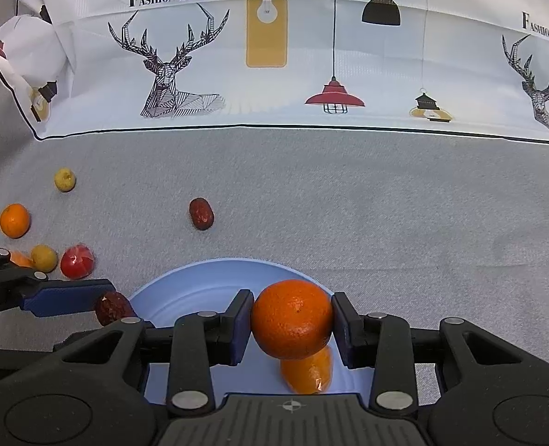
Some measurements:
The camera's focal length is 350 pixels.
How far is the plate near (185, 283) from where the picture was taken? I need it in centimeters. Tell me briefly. 26.8 centimeters or so.
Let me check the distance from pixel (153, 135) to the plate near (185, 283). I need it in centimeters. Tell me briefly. Somewhere around 24.7 centimeters.
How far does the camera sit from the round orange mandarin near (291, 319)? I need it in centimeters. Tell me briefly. Looks like 12.3 centimeters.
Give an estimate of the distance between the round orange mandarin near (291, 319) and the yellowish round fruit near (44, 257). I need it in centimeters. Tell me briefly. roughly 27.9 centimeters
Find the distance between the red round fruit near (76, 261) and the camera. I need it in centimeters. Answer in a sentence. It's roughly 27.9 centimeters from the lens.
